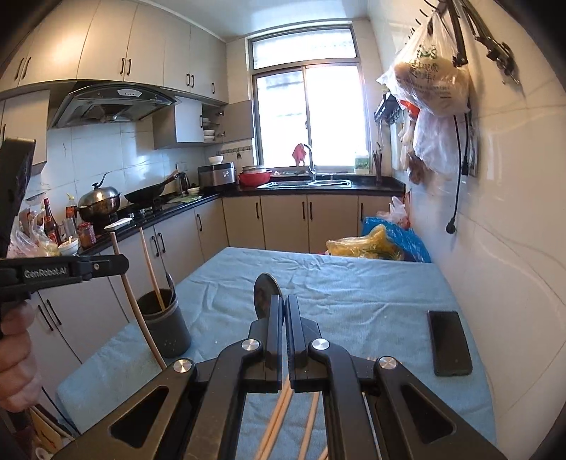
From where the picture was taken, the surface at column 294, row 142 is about 2.0m away.
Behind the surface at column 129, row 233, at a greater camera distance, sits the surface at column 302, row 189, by 0.6m.
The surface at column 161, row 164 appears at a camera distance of 1.7m.
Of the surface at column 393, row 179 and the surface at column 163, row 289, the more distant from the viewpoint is the surface at column 393, row 179.
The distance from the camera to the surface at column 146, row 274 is 1.1m.
